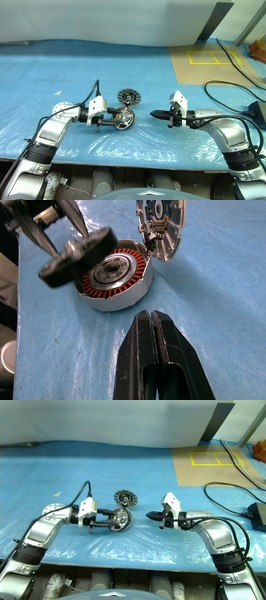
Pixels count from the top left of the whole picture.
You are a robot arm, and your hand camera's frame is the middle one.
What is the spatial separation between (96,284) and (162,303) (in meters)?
0.07

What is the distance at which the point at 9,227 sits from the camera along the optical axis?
16.8 cm

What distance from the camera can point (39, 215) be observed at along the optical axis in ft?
0.56

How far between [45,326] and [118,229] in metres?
0.19

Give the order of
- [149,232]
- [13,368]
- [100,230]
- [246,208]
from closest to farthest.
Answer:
[100,230]
[149,232]
[246,208]
[13,368]

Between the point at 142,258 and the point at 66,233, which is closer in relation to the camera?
the point at 142,258

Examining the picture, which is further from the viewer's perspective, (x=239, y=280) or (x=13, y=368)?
(x=13, y=368)

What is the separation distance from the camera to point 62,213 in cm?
17.9

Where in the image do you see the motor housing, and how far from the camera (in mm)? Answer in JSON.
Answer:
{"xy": [114, 281], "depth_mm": 179}

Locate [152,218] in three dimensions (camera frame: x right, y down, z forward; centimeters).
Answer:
(2.1, -8.4, 16.5)

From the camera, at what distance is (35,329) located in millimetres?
207

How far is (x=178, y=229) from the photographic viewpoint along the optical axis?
0.12m

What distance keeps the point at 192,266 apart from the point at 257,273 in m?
0.06

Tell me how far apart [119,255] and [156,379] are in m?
0.17

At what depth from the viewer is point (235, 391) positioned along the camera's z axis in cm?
12.0

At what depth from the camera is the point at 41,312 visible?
0.22 meters

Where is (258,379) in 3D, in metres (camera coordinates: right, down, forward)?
(0.094, 0.057, 0.120)

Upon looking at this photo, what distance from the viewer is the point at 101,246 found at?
124 millimetres
